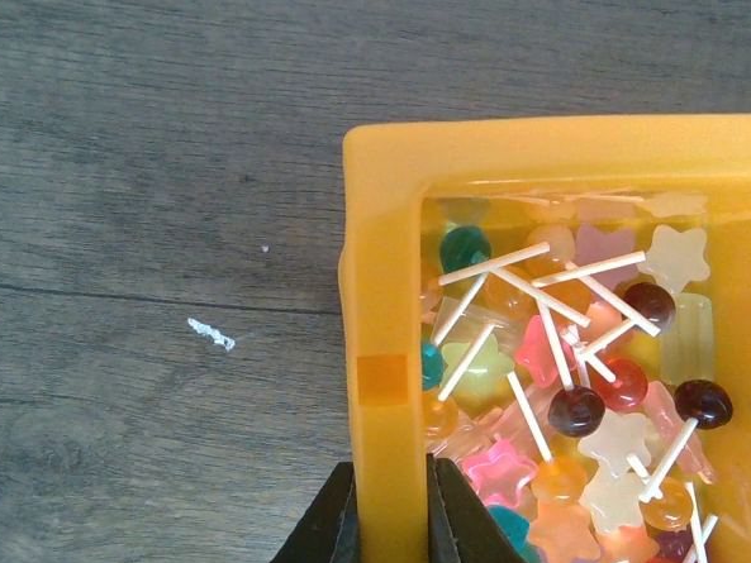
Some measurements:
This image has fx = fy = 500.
How far are the pincers' tips from the orange bin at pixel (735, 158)?
a. 47mm b. 78mm
b
